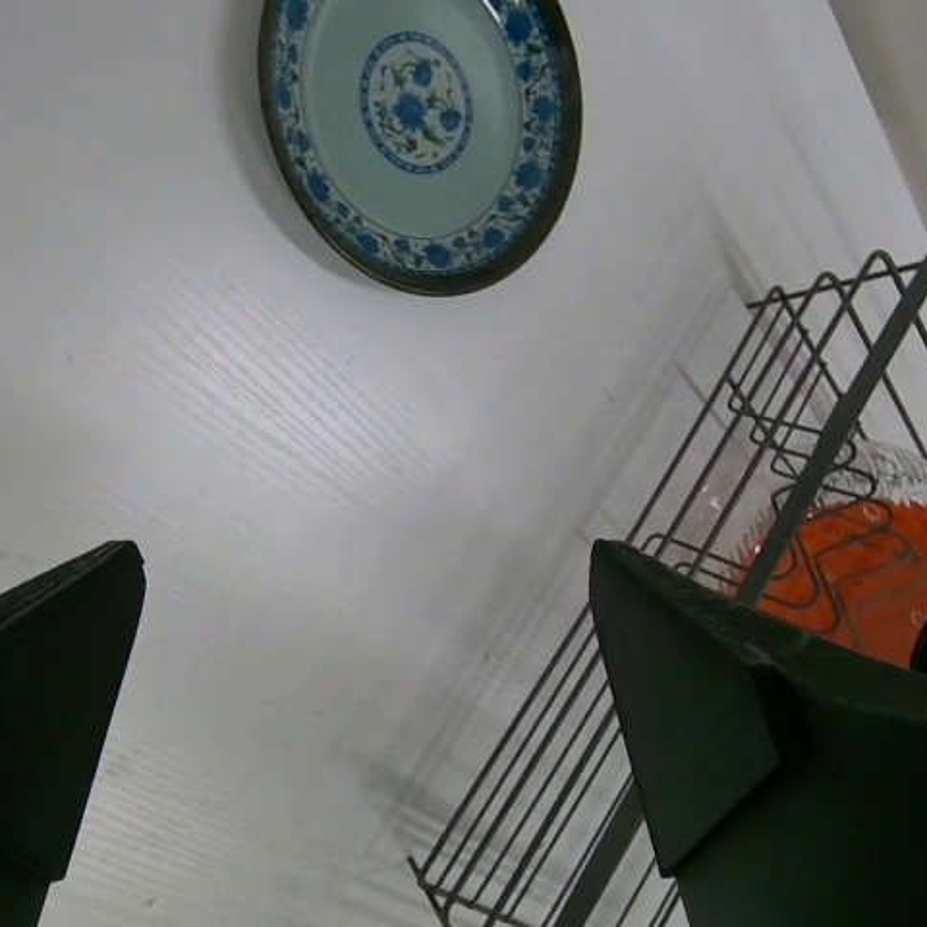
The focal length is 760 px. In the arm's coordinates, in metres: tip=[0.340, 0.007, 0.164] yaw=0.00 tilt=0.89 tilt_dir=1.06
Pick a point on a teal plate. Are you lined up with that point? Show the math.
Teal plate: pixel (421, 136)
Going straight down, the gripper lands at: (161, 468)
Gap right in the image: about 0.109 m
Gap up in the image: about 0.129 m
Image right, in the arm's axes = (cos(yaw), sin(yaw)) = (cos(0.00), sin(0.00)) = (1.000, 0.000)
Image up, in the arm's axes = (-sin(yaw), cos(yaw)) = (0.000, 1.000)
Move = gap right * image right + gap up * image up = 0.109 * (1.000, 0.000) + 0.129 * (0.000, 1.000) = (0.109, 0.129) m
New position = tip + move = (0.340, 0.007) + (0.109, 0.129) = (0.449, 0.136) m
Length of the move = sqrt(0.109^2 + 0.129^2) = 0.169 m
Lined up (within 0.02 m)? 0.169 >= 0.02, so no
